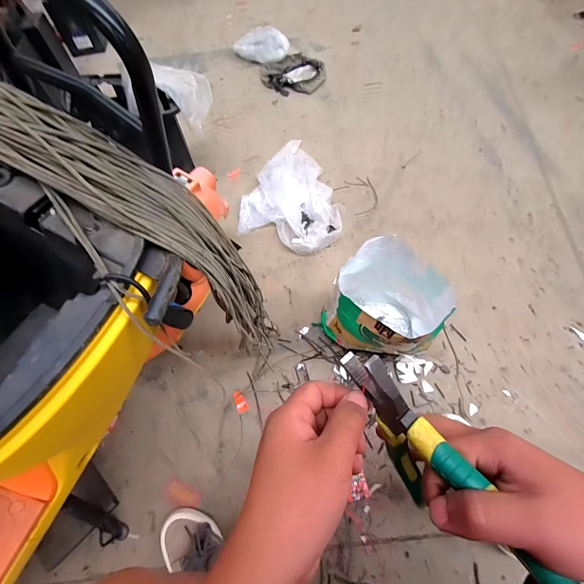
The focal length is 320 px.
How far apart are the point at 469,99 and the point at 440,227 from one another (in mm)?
792

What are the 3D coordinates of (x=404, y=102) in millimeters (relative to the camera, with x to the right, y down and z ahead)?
(488, -822, 1367)

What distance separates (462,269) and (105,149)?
92.5 centimetres

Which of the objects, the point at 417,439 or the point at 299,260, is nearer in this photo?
the point at 417,439

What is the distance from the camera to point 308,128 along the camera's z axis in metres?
1.328

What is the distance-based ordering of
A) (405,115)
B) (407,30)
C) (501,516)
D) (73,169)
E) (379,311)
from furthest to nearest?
1. (407,30)
2. (405,115)
3. (379,311)
4. (73,169)
5. (501,516)

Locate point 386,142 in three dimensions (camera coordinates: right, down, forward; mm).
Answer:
(371, -592, 1247)

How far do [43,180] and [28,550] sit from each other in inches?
22.59

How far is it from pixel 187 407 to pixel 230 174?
85.5 centimetres

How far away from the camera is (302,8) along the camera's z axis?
1882 mm

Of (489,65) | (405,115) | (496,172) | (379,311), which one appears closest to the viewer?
(379,311)

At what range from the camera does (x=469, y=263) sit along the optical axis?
3.110ft

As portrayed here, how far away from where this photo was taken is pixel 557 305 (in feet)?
2.877

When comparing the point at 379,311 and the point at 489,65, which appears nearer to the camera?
the point at 379,311

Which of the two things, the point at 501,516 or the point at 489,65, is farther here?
the point at 489,65

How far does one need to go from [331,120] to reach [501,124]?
685 millimetres

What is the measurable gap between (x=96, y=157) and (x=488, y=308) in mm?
941

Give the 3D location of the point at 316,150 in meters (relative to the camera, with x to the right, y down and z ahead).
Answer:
(0.096, -0.568, 1.263)

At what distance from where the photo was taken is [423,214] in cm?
105.1

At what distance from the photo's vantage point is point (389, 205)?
108.5 cm

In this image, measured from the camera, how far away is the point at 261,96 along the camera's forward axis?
57.48 inches

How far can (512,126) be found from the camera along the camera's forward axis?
4.162 ft

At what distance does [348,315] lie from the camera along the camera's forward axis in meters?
0.660
